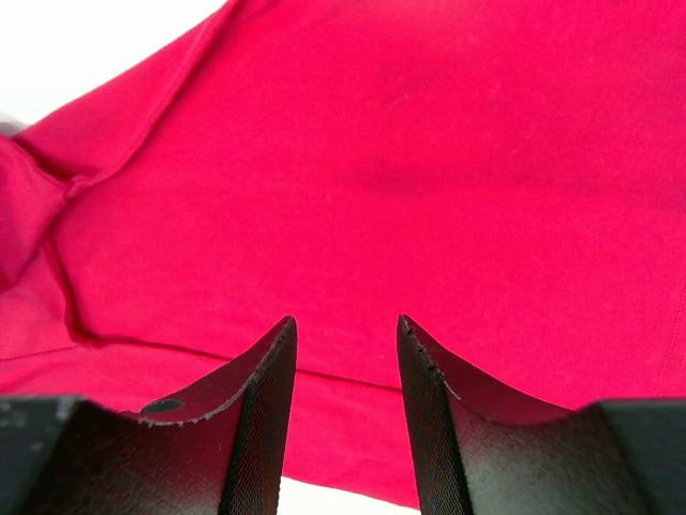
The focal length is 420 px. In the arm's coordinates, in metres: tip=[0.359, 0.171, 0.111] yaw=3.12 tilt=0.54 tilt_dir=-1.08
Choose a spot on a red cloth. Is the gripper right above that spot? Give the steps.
Red cloth: at (465, 166)
Going straight down, the gripper lands at: (399, 228)
Offset right in the image ≈ 0.032 m
Offset up in the image ≈ 0.037 m
Image right, in the arm's axes = (cos(yaw), sin(yaw)) = (cos(3.12), sin(3.12)) = (-1.000, 0.022)
Image up, in the arm's axes = (-sin(yaw), cos(yaw)) = (-0.022, -1.000)
Move = offset right × image right + offset up × image up = 0.032 × (-1.000, 0.022) + 0.037 × (-0.022, -1.000) = (-0.033, -0.036) m
New position = tip + move = (0.359, 0.171) + (-0.033, -0.036) = (0.326, 0.135) m
Length of the move = √((-0.033)² + (-0.036)²) = 0.049 m
Lined up (within 0.02 m)? 0.049 ≥ 0.02, so no
